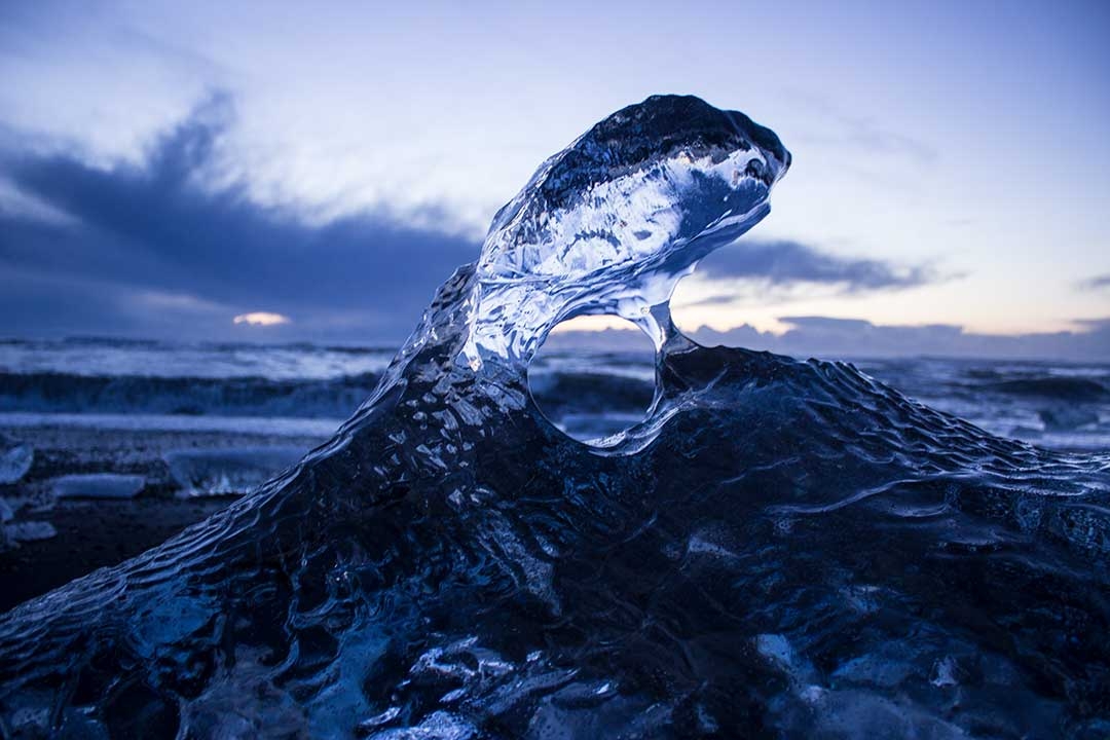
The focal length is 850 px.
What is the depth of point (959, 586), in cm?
153.1
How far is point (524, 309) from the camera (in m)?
1.891
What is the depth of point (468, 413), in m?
1.792
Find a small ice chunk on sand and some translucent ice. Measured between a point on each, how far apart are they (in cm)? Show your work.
Small ice chunk on sand: at (227, 469), depth: about 408.0 cm
Translucent ice: at (98, 485), depth: about 380.1 cm
Gap across the image: about 47.6 cm
Depth gap = 408.0 - 380.1 = 27.9 cm
Straight-line distance = sqrt(gap across the image^2 + depth gap^2) = sqrt(47.6^2 + 27.9^2) = 55.2 cm
